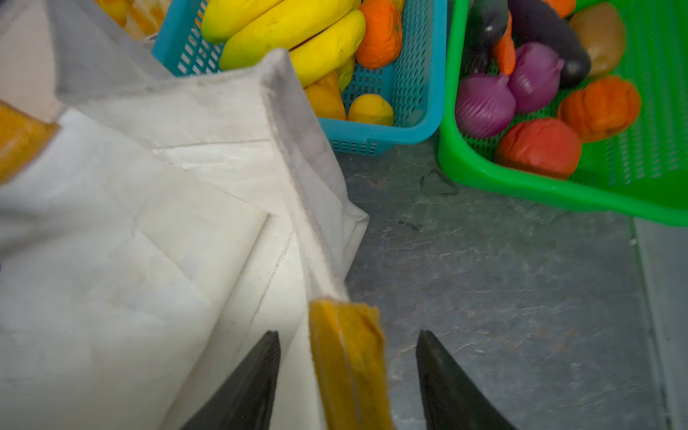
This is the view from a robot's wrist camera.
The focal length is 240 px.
**What's the camera depth reading for the surface at (503, 126)?**
10.7 inches

**Please give distance of the surface at (477, 226) from the surface at (581, 378).**
7.0 inches

**From the camera's point of view, which is nearer: the surface at (402, 174) or the surface at (430, 111)?**
The surface at (430, 111)

**How far would I have to move to get from the surface at (492, 321) to the surface at (541, 362) in a straight line?**
2.4 inches

